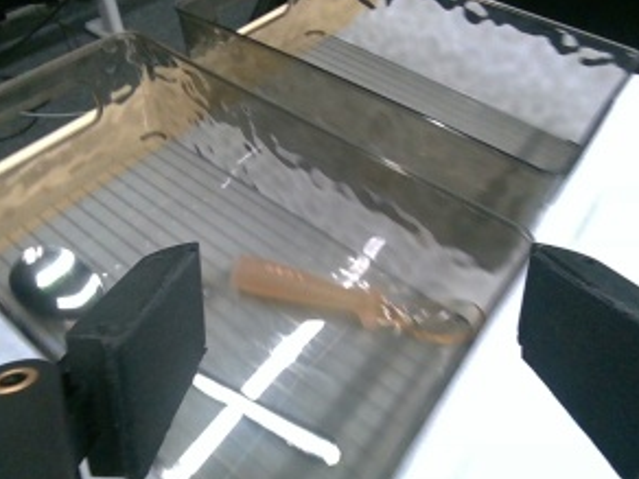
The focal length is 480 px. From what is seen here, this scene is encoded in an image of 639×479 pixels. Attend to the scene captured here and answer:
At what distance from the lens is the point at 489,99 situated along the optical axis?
36.6 centimetres

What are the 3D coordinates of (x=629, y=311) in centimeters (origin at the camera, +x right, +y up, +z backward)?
(4.7, -1.1, -7.1)

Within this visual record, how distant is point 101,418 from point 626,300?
8.2 cm

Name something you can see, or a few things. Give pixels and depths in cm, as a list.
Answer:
- wooden-handled spoon (349,302): 25.2 cm

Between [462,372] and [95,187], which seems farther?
[95,187]

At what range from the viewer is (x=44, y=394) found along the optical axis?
0.059m

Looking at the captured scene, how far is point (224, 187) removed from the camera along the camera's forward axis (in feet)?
1.001

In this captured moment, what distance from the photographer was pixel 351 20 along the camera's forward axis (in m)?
0.404

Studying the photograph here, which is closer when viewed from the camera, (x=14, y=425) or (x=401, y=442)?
(x=14, y=425)

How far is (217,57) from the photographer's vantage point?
0.306 meters

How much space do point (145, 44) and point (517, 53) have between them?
0.248 metres

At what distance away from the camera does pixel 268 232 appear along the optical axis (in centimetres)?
28.4

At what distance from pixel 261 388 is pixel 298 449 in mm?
33

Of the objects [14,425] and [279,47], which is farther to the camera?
[279,47]

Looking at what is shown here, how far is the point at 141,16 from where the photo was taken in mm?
1734

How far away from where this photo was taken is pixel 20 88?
250 millimetres

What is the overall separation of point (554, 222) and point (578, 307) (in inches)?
9.63

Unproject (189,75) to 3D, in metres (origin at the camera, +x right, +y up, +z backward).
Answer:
(-0.075, 0.094, -0.273)
